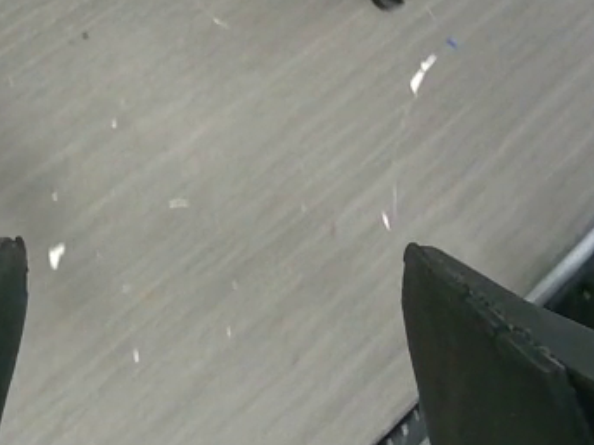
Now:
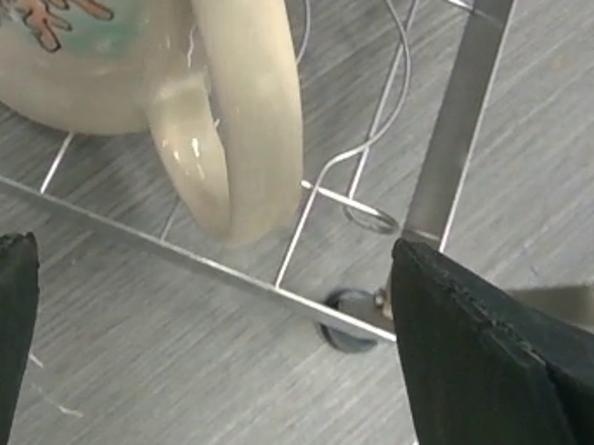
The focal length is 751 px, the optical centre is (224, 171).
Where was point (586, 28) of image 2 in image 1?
out of view
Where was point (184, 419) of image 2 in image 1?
[288, 37]
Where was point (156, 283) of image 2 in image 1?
out of view
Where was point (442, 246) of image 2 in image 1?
out of view
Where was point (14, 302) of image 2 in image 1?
on the gripper
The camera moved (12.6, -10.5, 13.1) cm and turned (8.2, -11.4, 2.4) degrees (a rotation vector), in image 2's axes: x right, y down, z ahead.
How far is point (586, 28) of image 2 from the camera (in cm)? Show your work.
Match in image 1: out of view, so can't triangulate
Depth ≈ 32.9 cm
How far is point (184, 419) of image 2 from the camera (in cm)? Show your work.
Match in image 1: (288, 37)
Lens distortion: small
Corrected for the turn = (288, 37) rotated by (-8.2, 11.4, -2.4) degrees = (438, 138)
Parallax in y = 138 − 419 = -281 px
Pixels from centre = 138 − 171 = -33 px
Depth = (focal length × move down − pixels from centre × move ahead) ÷ parallax = (751 × (-10.5) − (-33) × 13.1) ÷ (-281) = (-7885.5 − (-432.3)) ÷ (-281) = -7453.2 ÷ (-281) = 26.5 cm
